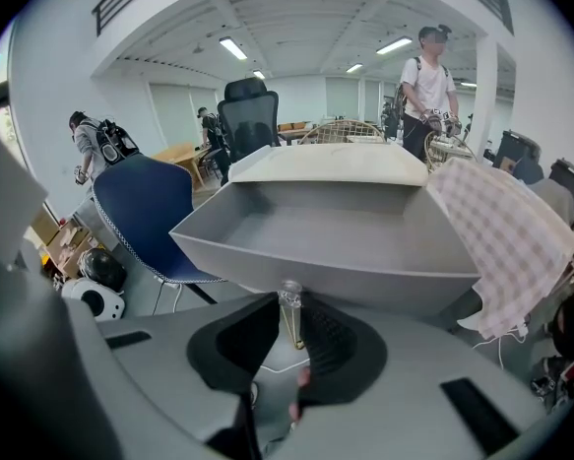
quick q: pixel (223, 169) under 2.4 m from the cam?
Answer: Yes.
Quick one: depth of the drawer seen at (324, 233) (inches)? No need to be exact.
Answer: 7
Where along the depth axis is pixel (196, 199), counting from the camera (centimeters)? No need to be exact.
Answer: 231
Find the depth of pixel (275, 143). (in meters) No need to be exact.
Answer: 1.16
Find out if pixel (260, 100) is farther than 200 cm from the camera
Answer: No.
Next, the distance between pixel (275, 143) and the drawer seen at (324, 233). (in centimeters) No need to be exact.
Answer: 125
